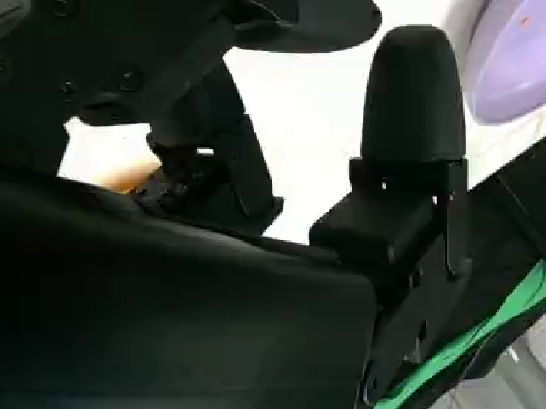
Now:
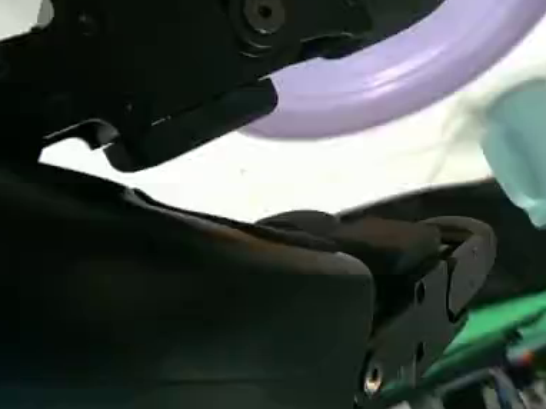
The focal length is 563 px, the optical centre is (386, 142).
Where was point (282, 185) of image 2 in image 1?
[492, 144]
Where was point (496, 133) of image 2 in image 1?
out of view
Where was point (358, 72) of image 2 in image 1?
out of view
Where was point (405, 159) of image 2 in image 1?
out of view
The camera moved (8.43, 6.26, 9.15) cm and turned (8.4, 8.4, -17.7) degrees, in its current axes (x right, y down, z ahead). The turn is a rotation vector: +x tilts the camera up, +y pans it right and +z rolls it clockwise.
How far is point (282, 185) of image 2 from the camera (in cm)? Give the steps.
In image 1: (492, 144)
Lens distortion: small
With the camera's turn undone = (492, 144) rotated by (-8.4, -8.4, 17.7) degrees = (392, 245)
Disparity in x = 392 − 282 = 110 px
Pixels from centre = 392 − 386 = 6 px
Depth = (focal length × move right − pixels from centre × move ahead) / disparity = (563 × 8.43 − 6 × 9.15) / 110 = (4746.09 − 54.9) / 110 = 4691.19 / 110 = 42.6 cm
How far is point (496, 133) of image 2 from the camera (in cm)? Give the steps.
In image 1: out of view, so can't triangulate
Depth ≈ 42.9 cm
